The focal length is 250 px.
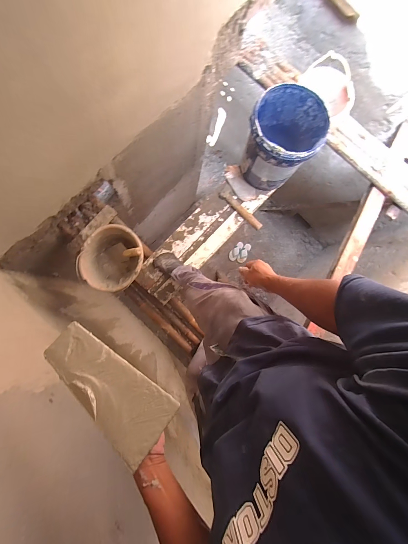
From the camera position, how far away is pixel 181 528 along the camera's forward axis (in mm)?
361

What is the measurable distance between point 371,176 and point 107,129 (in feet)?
4.281

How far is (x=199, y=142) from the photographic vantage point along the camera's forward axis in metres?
1.641

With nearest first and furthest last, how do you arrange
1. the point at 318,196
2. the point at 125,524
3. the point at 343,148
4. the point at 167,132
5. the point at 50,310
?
the point at 125,524 < the point at 50,310 < the point at 167,132 < the point at 343,148 < the point at 318,196

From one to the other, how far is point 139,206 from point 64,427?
1.333 meters

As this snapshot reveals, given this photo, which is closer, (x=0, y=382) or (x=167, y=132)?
(x=0, y=382)

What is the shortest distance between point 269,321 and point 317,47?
67.08 inches

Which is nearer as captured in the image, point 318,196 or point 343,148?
point 343,148

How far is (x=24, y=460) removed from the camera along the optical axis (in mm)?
510

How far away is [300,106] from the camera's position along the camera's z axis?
1.018 m

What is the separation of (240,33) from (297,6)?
0.555 m

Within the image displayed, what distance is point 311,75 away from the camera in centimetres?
119.3

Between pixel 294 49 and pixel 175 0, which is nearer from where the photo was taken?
pixel 175 0

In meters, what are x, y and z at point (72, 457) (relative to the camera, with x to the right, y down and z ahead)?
(-0.308, 0.435, 0.596)

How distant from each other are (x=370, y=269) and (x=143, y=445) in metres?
1.714

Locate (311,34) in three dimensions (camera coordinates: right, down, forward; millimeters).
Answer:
(589, -1305, 1398)

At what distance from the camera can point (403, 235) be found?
1620 mm

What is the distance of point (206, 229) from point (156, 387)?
0.900 m

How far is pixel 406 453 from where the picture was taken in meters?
0.147

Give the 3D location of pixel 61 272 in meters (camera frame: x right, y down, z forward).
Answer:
(-0.824, 0.004, 1.474)

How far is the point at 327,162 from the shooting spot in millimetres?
1912

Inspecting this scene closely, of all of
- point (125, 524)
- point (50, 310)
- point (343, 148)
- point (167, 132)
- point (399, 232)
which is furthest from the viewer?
point (399, 232)

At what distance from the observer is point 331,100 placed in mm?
1170
